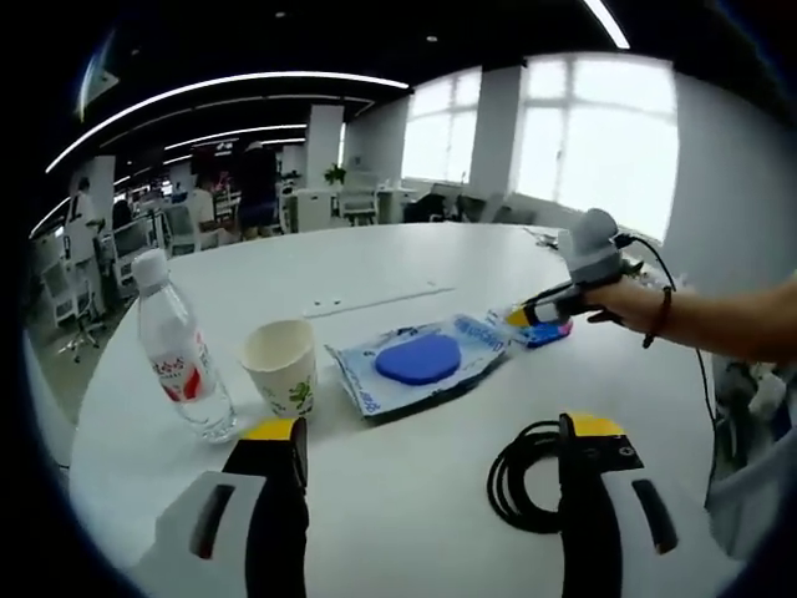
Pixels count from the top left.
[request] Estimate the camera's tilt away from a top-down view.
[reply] 63°
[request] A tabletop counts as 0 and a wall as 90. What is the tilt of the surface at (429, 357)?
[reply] 1°
